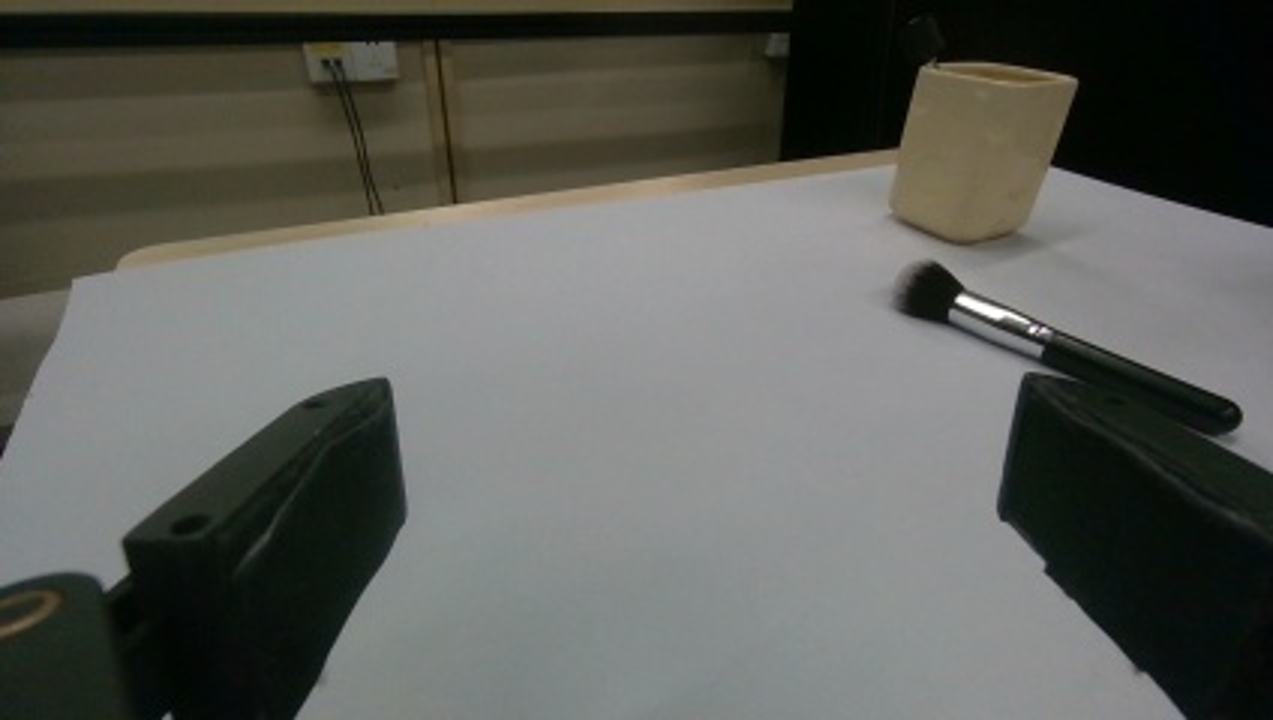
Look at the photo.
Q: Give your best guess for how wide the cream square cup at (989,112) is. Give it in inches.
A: 3.8 in
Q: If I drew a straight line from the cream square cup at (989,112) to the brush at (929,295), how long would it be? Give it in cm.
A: 14.8 cm
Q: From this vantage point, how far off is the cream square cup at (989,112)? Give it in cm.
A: 41.4 cm
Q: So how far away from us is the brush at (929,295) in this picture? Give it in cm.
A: 36.0 cm
